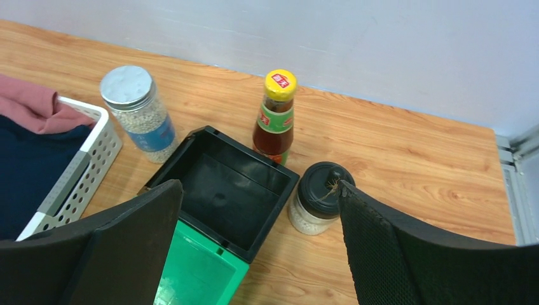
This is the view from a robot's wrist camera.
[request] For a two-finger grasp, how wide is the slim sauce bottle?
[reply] 1.5 inches
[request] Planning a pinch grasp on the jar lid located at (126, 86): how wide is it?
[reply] 2.3 inches
